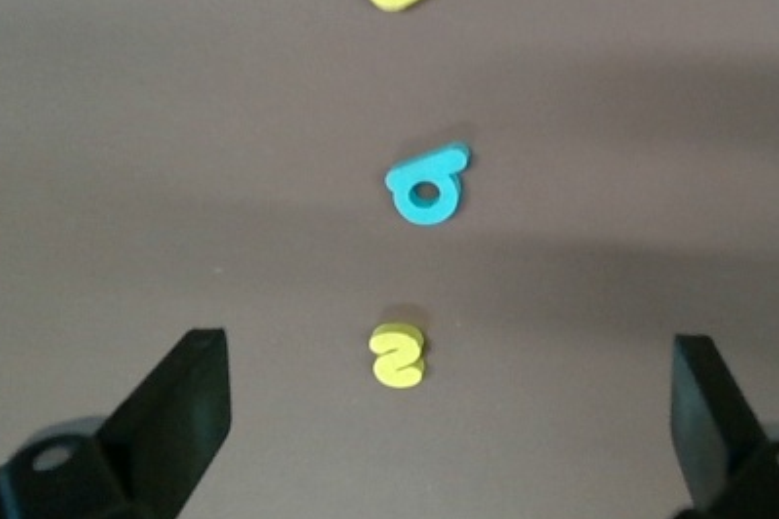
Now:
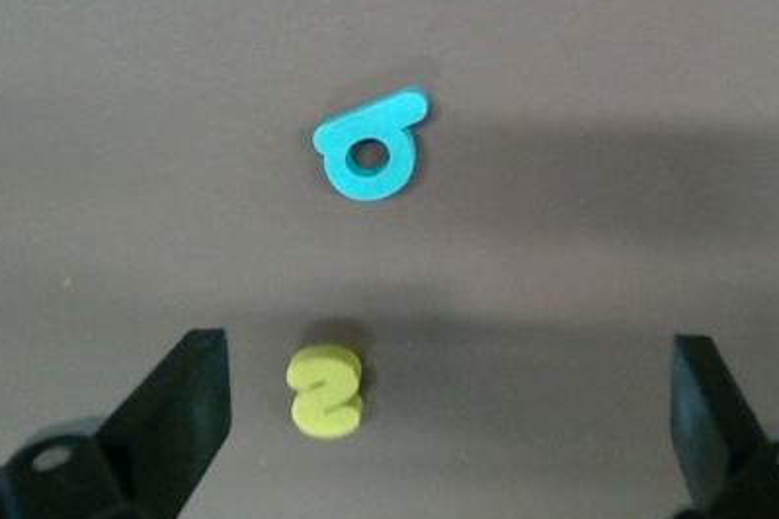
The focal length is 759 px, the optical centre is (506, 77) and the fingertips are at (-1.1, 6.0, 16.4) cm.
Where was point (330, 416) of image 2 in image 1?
[401, 373]
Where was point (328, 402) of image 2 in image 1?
[399, 364]
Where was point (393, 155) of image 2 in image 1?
[443, 193]
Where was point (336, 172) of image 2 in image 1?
[402, 204]
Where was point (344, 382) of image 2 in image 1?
[410, 349]
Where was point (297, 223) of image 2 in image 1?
[375, 237]
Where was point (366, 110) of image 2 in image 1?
[422, 161]
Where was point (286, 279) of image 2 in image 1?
[368, 276]
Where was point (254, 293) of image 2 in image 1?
[345, 284]
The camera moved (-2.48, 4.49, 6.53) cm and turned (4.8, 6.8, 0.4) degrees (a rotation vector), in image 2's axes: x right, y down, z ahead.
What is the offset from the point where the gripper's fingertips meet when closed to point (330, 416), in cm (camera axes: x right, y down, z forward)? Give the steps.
Same point in image 1: (401, 373)
Lens distortion: small
With the camera's turn undone = (401, 373) rotated by (-4.8, -6.8, -0.4) degrees = (304, 458)
Disparity in y = 458 - 416 = 42 px
Pixels from centre = 458 - 77 = 381 px
Depth = (focal length × move down - pixels from centre × move ahead) / disparity = (759 × 4.49 - 381 × 6.53) / 42 = (3407.91 - 2487.93) / 42 = 919.98 / 42 = 21.9 cm
Right of the camera = (x - centre x) × depth / focal length = (330 - 506) × 21.9 / 759 = -5.1 cm
Down from the camera = (y - centre y) × depth / focal length = (416 - 77) × 21.9 / 759 = 9.8 cm
Offset = (right, down, depth) - fingertips = (-5.1, 9.8, 21.9) - (-1.1, 6.0, 16.4) = (-4.0, 3.8, 5.5) cm
Between the fingers? no
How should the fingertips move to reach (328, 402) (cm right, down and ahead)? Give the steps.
Same point in image 1: (399, 364)
Lens distortion: small
With the camera's turn undone = (399, 364) rotated by (-4.8, -6.8, -0.4) degrees = (302, 449)
Disparity in y = 449 - 402 = 47 px
Pixels from centre = 449 - 77 = 372 px
Depth = (focal length × move down - pixels from centre × move ahead) / disparity = (759 × 4.49 - 372 × 6.53) / 47 = (3407.91 - 2429.16) / 47 = 978.75 / 47 = 20.8 cm
Right of the camera ≈ -4.9 cm
Down from the camera ≈ 9.1 cm
Offset = (right, down, depth) - fingertips = (-4.9, 9.1, 20.8) - (-1.1, 6.0, 16.4) = (-3.8, 3.1, 4.4) cm
Between the fingers? no
